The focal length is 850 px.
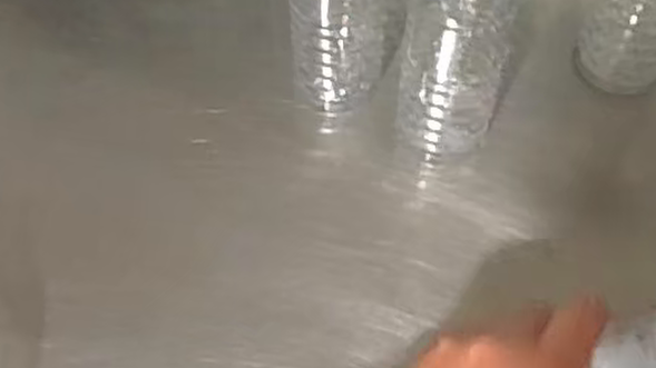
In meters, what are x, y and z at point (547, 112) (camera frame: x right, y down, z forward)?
(0.163, -0.054, 0.629)

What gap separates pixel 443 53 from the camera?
0.486 metres

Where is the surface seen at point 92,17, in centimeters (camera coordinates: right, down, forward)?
(-19.9, -14.3, 71.4)

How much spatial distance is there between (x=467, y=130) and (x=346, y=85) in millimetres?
93

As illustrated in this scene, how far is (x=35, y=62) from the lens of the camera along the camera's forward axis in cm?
71.5

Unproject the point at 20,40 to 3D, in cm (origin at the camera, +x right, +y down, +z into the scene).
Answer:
(-25.7, -12.1, 70.7)

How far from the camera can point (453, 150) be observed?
57.5 centimetres

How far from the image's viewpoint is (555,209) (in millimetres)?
640

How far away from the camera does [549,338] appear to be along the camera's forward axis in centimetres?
35.9

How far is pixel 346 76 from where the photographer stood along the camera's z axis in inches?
23.73

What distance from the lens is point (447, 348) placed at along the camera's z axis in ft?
1.208

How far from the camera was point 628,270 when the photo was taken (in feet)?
2.254

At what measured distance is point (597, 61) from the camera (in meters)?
0.583
